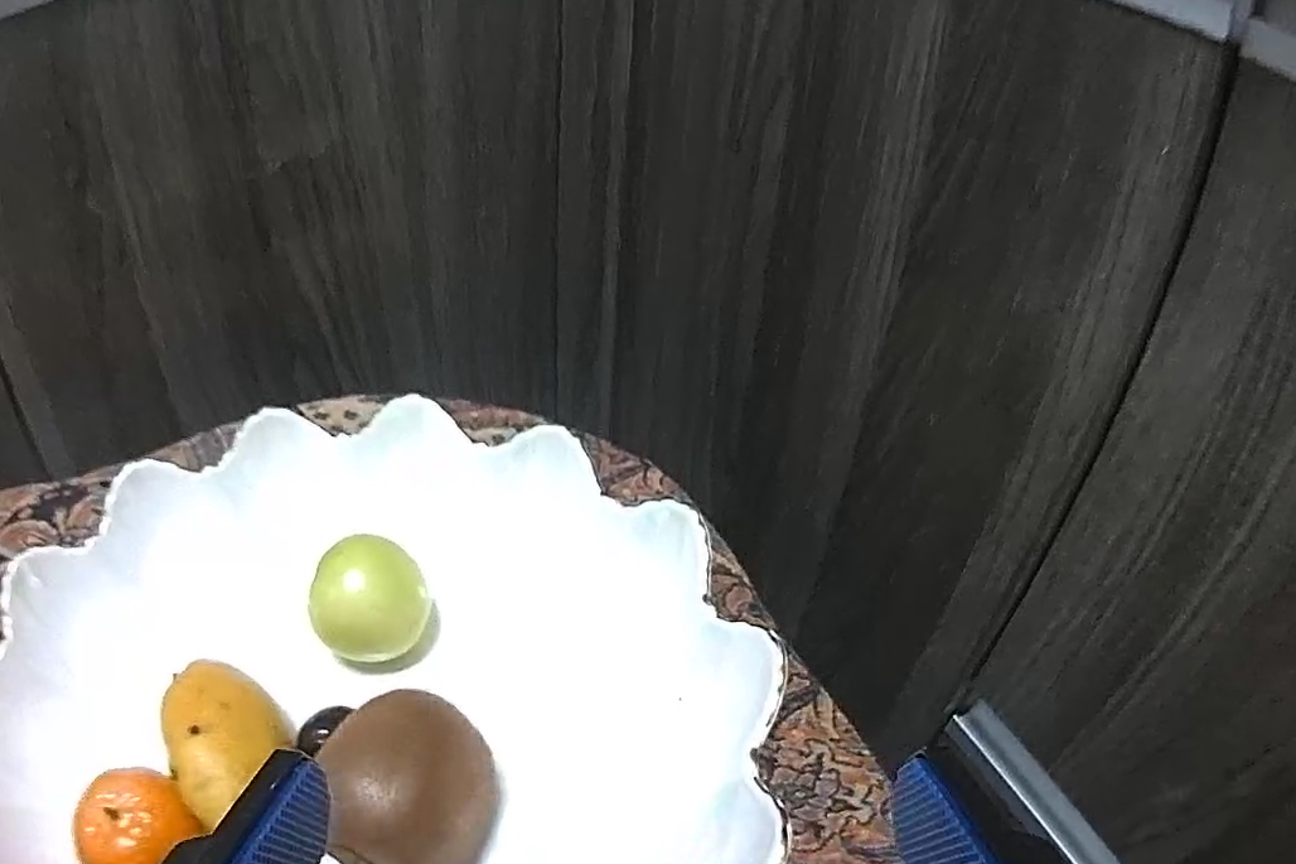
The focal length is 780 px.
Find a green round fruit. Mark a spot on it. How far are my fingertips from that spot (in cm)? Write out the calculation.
Where the fingertips would meet: pixel (617, 752), depth ≈ 12.9 cm
Green round fruit: pixel (371, 601), depth ≈ 26.9 cm
Ahead = object depth - fingertip depth = 26.9 - 12.9 = 14.0 cm
Right of the fingertips ≈ -8.7 cm
Down from the fingertips ≈ -1.4 cm
Distance = √(ahead² + right² + down²) = √(14.0² + (-8.7)² + (-1.4)²) = 16.5 cm
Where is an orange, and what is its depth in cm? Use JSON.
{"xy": [133, 816], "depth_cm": 19.9}
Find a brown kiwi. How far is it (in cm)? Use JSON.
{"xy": [406, 764], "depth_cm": 20.8}
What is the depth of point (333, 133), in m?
0.41
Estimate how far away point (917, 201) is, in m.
0.29
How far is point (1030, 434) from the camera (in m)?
0.28
